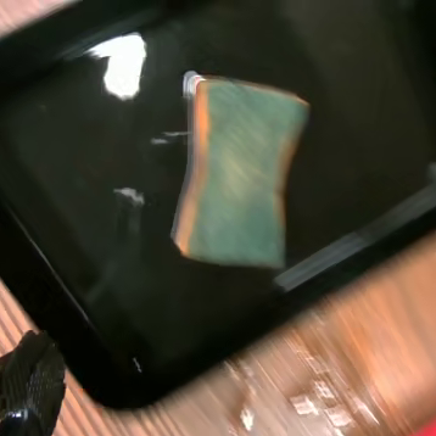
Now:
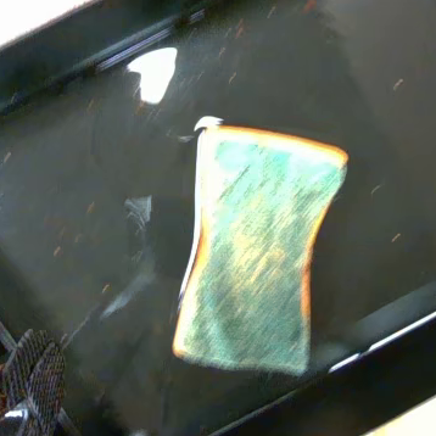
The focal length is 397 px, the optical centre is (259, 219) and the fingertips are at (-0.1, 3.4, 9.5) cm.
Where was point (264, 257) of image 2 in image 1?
[248, 177]
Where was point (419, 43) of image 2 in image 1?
[355, 17]
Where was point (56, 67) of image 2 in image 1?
[80, 34]
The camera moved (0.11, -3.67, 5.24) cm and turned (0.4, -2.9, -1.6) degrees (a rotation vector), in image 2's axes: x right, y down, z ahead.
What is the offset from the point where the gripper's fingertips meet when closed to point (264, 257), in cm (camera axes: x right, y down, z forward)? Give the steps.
Same point in image 1: (248, 177)
Lens distortion: small
Without the rotation = (248, 177) rotated by (-0.4, 2.9, 1.6) degrees = (269, 180)
Disparity in y = 180 - 257 = -77 px
Pixels from centre = 180 - 219 = -39 px
Depth = (focal length · move down - pixels from centre · move ahead) / disparity = (397 · (-3.67) - (-39) · 5.24) / (-77) = (-1456.99 - (-204.36)) / (-77) = -1252.63 / (-77) = 16.3 cm
Right of the camera = (x - centre x) · depth / focal length = (264 - 259) · 16.3 / 397 = 0.2 cm
Down from the camera = (y - centre y) · depth / focal length = (257 - 219) · 16.3 / 397 = 1.6 cm
From the fingertips = (right, down, depth) - fingertips = (0.2, 1.6, 16.3) - (-0.1, 3.4, 9.5) = (0.3, -1.8, 6.8) cm
Between the fingers? no
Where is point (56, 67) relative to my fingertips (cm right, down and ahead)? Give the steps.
Same point in image 1: (80, 34)
Lens distortion: small
Without the rotation = (80, 34) rotated by (-0.4, 2.9, 1.6) degrees = (109, 37)
Disparity in x = 109 - 56 = 53 px
Pixels from centre = 109 - 259 = -150 px
Depth = (focal length · move right - pixels from centre · move ahead) / disparity = (397 · 0.11 - (-150) · 5.24) / 53 = (43.67 - (-786)) / 53 = 829.67 / 53 = 15.7 cm
Right of the camera = (x - centre x) · depth / focal length = (56 - 259) · 15.7 / 397 = -8.0 cm
Down from the camera = (y - centre y) · depth / focal length = (67 - 219) · 15.7 / 397 = -6.0 cm
From the fingertips = (right, down, depth) - fingertips = (-8.0, -6.0, 15.7) - (-0.1, 3.4, 9.5) = (-7.9, -9.4, 6.2) cm
Between the fingers? no
